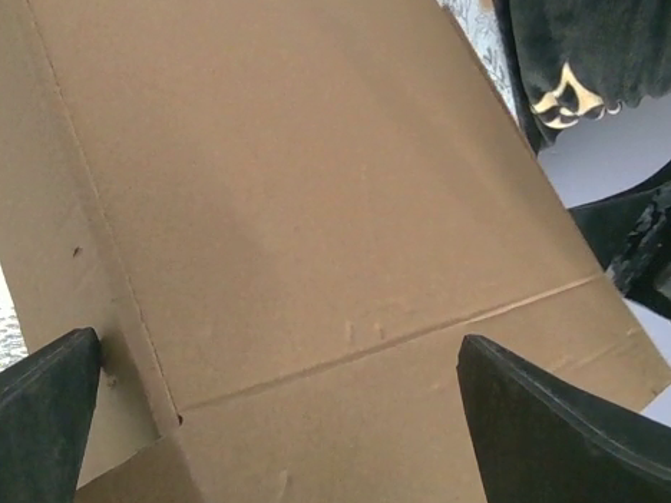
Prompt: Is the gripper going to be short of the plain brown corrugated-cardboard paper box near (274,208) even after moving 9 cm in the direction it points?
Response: no

